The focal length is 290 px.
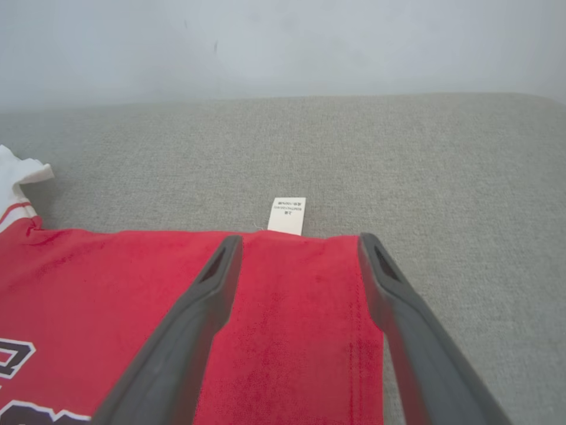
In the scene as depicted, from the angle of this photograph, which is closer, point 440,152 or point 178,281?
point 178,281

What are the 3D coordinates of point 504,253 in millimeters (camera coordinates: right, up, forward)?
(166, -30, 199)

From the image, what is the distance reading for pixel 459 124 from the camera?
295 millimetres

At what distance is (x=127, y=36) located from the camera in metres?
0.456

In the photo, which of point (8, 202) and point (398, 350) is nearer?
point (398, 350)

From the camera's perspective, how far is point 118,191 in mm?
270

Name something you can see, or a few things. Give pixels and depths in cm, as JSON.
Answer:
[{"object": "pale wall", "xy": [309, 42], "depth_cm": 43.7}, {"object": "white care tag", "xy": [286, 214], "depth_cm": 23.3}]

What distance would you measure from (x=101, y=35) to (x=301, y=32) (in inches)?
11.62

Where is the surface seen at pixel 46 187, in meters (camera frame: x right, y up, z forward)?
(-0.218, 0.023, 0.283)

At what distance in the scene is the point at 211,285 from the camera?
0.278 feet

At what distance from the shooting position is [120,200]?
263mm

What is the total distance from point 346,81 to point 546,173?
0.318 meters

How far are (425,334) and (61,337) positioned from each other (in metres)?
0.230

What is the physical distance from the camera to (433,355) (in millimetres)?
58

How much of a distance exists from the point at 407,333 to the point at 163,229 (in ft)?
0.704

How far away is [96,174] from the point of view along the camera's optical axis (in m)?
0.288

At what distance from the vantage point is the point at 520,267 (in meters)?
0.191

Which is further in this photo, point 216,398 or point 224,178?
point 224,178
